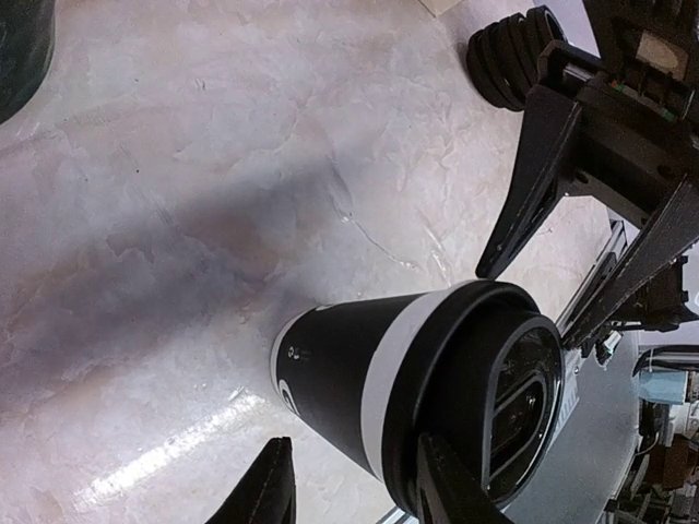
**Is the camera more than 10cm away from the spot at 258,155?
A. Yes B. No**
A

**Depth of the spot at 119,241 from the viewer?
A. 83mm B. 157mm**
B

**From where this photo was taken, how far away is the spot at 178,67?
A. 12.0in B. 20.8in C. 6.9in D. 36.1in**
C

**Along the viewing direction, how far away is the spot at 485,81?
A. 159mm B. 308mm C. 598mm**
B

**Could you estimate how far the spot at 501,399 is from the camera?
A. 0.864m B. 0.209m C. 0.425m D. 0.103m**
D

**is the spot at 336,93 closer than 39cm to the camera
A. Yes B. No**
A

